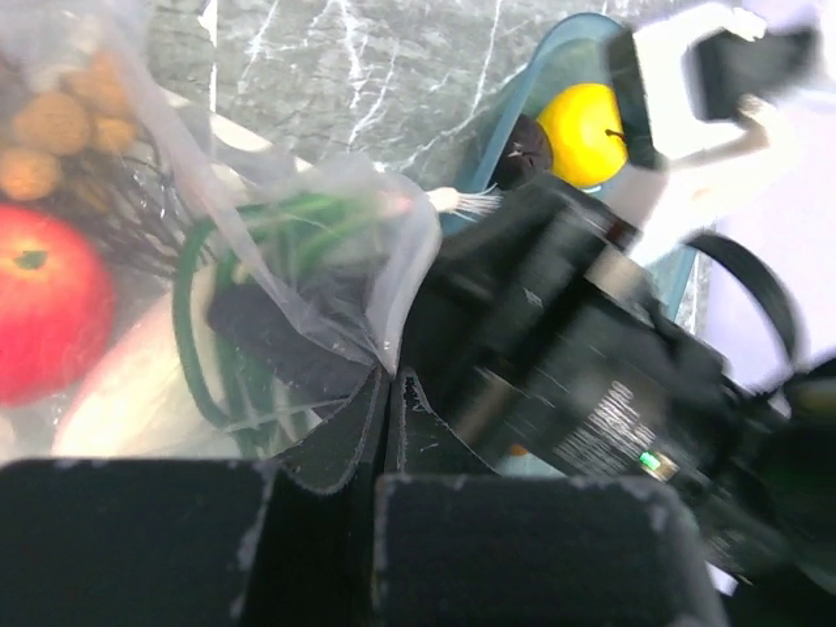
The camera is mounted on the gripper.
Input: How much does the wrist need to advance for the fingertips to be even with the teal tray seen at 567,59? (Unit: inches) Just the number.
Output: 12.3
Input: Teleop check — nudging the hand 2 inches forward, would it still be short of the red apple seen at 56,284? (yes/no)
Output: yes
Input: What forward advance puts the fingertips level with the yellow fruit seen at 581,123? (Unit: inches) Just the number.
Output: 11.0
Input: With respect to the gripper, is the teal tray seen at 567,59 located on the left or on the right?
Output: right
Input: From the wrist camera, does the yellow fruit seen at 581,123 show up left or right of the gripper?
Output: right
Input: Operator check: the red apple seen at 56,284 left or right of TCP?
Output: left
